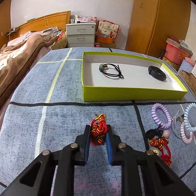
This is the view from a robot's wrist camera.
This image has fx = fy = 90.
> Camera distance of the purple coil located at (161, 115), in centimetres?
14.5 cm
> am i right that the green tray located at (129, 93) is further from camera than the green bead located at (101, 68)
no
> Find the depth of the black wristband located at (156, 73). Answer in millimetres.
217 mm
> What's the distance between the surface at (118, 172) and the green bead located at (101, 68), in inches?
8.0 in
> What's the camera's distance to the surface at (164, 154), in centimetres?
9.6 cm
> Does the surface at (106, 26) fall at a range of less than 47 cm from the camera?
no
